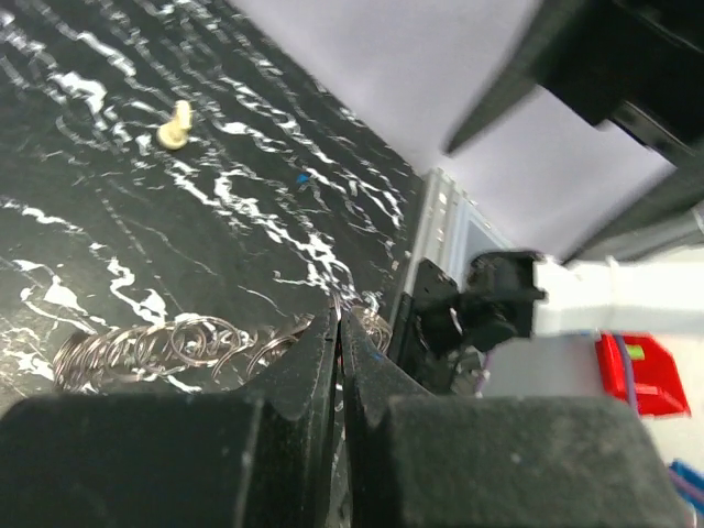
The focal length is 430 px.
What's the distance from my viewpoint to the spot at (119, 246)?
roughly 13.1 in
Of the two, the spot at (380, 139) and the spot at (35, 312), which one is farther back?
the spot at (380, 139)
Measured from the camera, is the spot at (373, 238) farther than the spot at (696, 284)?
yes
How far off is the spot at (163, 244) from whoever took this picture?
roughly 14.0 in
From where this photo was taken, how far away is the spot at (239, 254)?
roughly 15.6 in
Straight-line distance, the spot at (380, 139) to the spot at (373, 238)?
roughly 7.0 in
